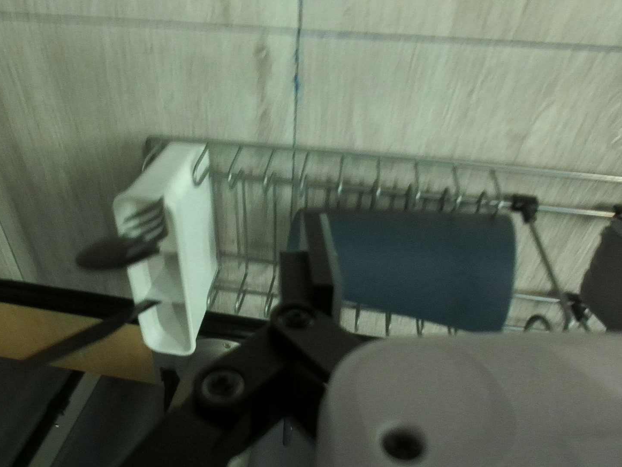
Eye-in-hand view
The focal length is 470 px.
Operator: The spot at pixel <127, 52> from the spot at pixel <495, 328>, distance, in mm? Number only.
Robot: 339
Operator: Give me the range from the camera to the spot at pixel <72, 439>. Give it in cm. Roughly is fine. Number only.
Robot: 71
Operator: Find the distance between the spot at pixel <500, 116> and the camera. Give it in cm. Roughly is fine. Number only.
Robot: 34
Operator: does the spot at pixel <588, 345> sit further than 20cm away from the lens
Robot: no
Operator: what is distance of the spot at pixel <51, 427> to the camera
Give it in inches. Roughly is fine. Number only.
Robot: 28
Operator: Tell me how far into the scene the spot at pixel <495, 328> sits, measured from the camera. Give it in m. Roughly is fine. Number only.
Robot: 0.35
